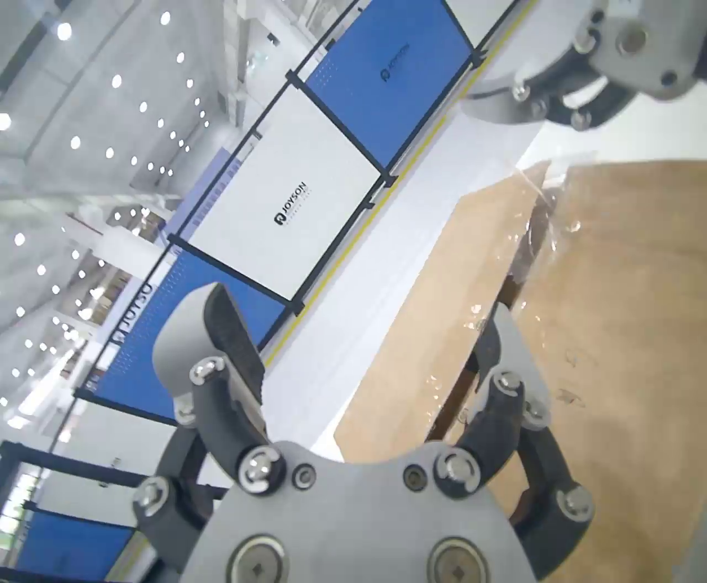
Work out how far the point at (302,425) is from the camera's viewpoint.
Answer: about 156.2 cm
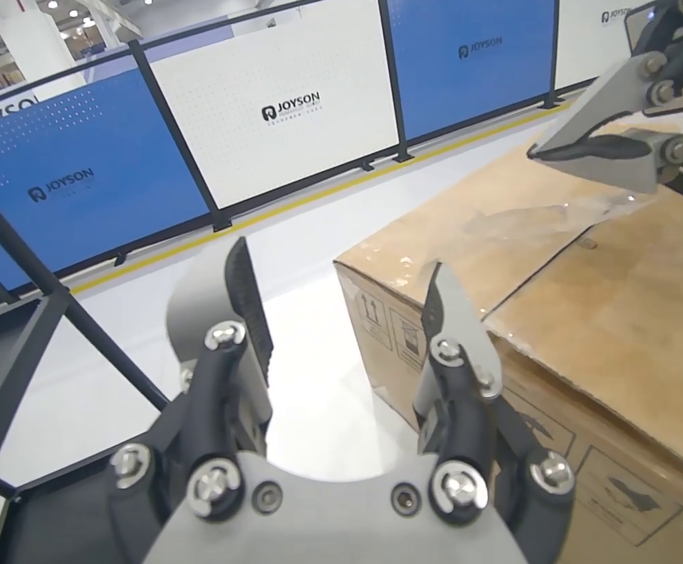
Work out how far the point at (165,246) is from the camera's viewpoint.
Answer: about 223.8 cm
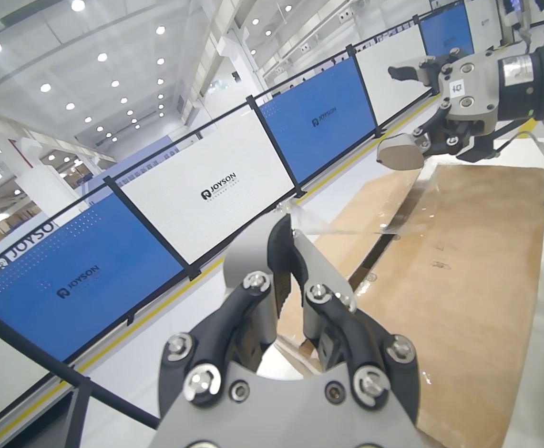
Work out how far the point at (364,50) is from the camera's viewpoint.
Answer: about 266.5 cm
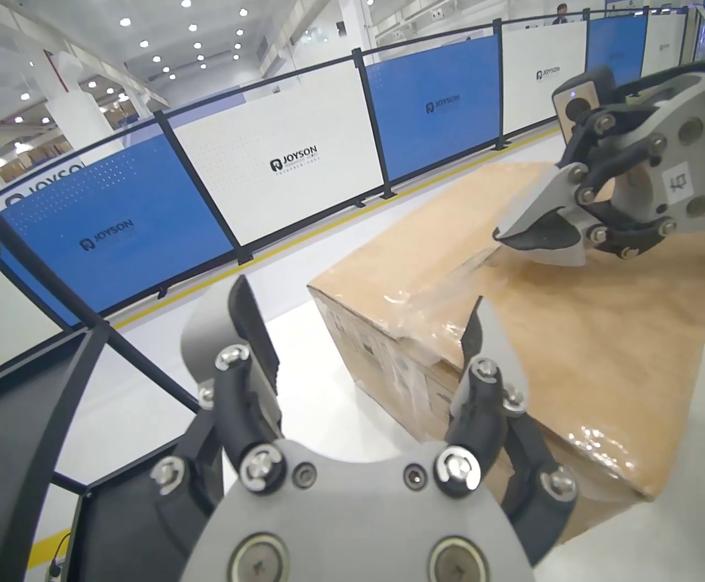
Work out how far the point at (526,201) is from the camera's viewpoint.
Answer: about 14.7 cm
